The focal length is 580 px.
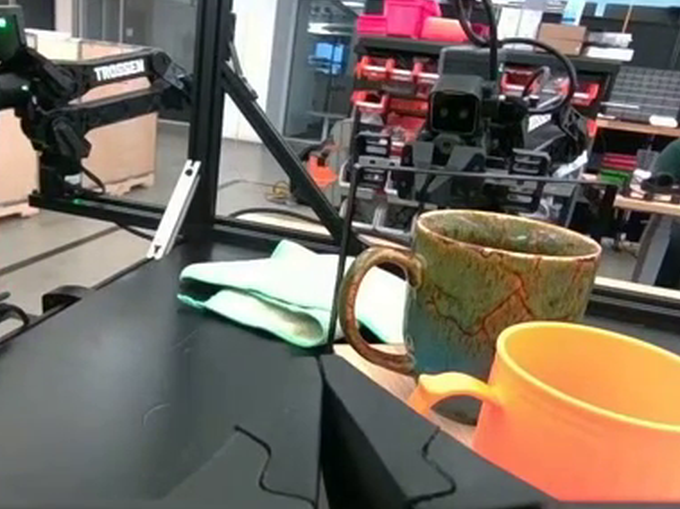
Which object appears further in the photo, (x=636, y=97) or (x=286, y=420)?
(x=636, y=97)

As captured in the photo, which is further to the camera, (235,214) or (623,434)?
(235,214)

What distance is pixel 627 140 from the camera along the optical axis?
3.772m

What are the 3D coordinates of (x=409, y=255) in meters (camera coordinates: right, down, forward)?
(0.038, 0.001, 0.337)

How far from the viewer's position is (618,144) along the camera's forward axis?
12.404 feet

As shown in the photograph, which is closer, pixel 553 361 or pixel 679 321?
pixel 553 361

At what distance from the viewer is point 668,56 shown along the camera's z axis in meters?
4.290

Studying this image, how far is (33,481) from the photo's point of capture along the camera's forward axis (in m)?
0.303

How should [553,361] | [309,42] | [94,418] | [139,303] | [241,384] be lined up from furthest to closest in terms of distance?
[309,42]
[139,303]
[241,384]
[94,418]
[553,361]

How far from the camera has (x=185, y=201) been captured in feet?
2.536

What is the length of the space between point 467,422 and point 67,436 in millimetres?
250

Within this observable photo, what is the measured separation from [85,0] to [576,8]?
12.243ft

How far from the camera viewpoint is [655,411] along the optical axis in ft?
0.865

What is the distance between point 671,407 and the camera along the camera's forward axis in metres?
0.257

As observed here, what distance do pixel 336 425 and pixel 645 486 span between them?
0.586 ft

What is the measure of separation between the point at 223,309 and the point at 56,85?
0.412m

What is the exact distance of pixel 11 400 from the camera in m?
0.372

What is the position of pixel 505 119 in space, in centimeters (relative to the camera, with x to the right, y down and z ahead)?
(15.5, -13.0, 59.4)

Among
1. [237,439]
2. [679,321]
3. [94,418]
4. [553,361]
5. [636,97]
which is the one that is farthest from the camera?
[636,97]

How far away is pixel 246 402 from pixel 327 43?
4.685m

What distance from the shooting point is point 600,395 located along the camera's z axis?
280 mm

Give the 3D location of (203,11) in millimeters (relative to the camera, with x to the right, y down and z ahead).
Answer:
(-175, -309, 736)

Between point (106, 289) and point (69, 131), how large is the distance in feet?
1.152
